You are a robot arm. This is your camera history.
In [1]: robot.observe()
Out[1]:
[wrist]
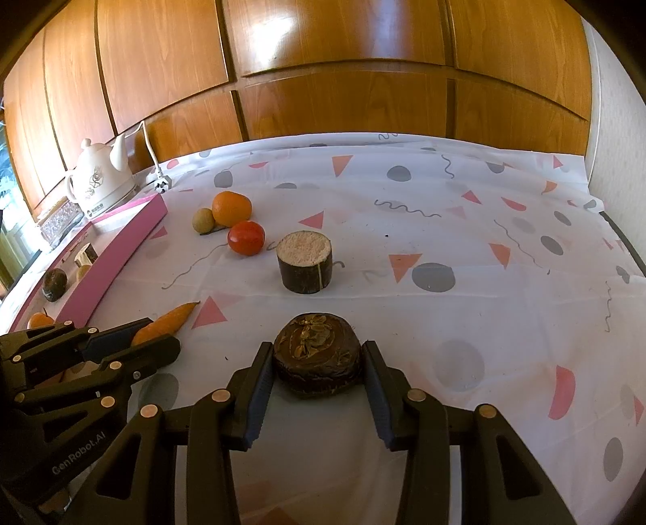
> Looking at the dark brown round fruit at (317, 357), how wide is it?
Roughly 0.038 meters
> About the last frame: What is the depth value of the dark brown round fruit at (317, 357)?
Roughly 0.100 meters
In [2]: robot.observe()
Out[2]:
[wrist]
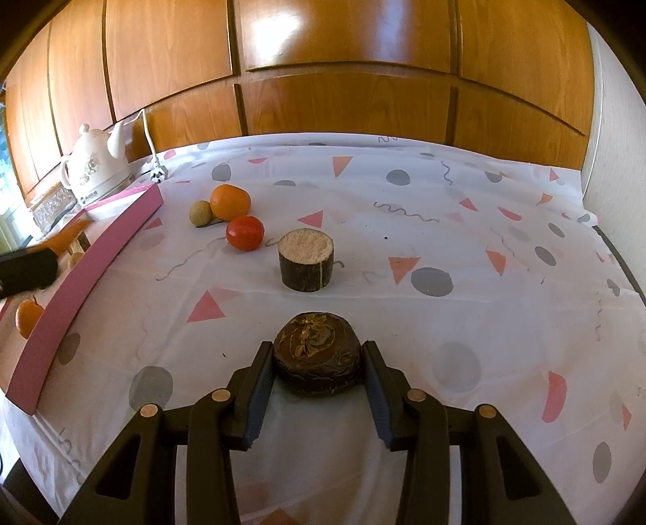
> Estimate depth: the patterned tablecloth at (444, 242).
Roughly 0.188 meters
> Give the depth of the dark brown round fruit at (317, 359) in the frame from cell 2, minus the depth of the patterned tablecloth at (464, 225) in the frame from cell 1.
-0.094 meters
